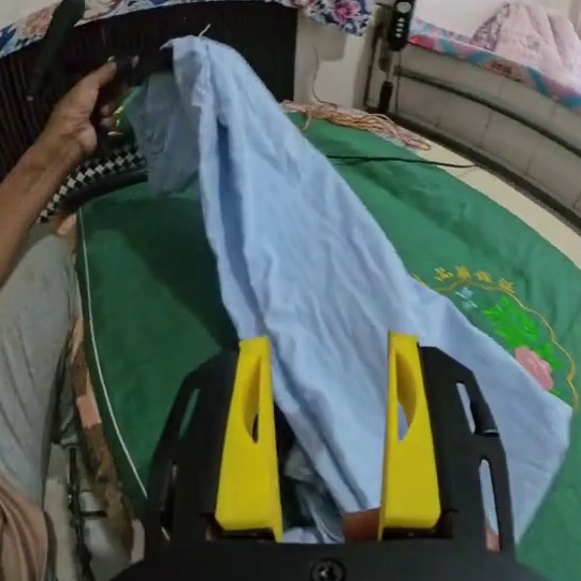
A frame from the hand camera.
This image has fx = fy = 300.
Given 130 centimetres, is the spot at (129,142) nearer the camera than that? yes
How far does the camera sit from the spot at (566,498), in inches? I'd say 8.1 inches.
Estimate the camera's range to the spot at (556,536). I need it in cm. It's about 17.7 centimetres away.
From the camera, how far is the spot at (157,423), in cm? About 29.5 centimetres.
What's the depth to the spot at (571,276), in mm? It's about 486 millimetres away.
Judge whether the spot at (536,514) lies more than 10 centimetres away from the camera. yes
